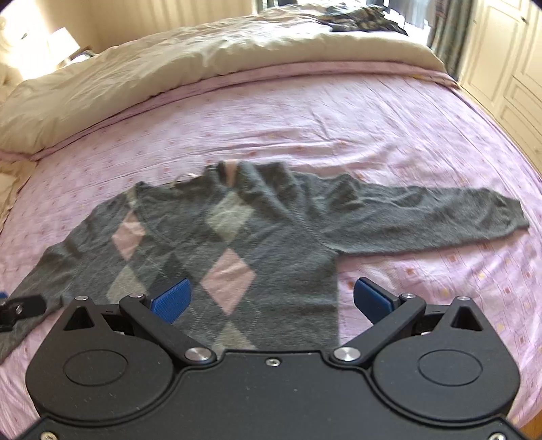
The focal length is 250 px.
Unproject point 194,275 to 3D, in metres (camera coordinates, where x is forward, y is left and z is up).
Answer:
(0.315, 0.106, -0.068)

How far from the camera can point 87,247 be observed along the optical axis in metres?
0.345

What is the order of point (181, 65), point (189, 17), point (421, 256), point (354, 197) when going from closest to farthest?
point (421, 256)
point (354, 197)
point (181, 65)
point (189, 17)

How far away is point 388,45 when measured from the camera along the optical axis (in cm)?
61.0

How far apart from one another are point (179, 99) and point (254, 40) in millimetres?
279

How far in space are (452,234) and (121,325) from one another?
0.408 metres

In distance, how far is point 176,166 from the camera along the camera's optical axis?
44.4cm

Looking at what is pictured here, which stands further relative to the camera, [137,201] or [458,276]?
[137,201]

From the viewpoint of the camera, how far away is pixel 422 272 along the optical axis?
11.51 inches

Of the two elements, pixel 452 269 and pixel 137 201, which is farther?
pixel 137 201

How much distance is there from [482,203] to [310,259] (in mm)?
340

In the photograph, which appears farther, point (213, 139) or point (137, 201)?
point (213, 139)

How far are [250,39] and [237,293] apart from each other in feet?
2.294

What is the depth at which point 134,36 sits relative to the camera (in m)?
1.507

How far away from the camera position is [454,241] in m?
0.310

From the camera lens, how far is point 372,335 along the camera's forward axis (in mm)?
65

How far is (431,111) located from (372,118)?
20.2cm

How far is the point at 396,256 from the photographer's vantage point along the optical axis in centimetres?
31.2

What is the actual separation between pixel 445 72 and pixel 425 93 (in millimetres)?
288

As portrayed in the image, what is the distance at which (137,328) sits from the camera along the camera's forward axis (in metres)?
0.072

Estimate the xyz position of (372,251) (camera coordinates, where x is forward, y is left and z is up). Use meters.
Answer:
(0.313, -0.127, -0.038)

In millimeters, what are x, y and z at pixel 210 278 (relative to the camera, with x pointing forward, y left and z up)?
(311, 83, -71)

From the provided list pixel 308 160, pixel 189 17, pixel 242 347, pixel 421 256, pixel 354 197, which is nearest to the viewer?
pixel 242 347
